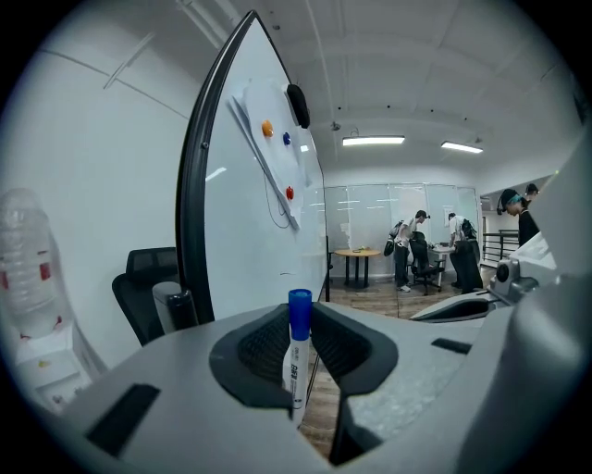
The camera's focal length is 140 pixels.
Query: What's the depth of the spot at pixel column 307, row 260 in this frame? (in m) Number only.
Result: 0.47
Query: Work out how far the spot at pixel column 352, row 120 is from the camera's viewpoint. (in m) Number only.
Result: 2.55
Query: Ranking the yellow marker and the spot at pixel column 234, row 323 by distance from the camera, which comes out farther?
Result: yellow marker not found
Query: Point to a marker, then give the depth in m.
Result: column 296, row 361, 0.11m
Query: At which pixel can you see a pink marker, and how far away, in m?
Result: not in frame
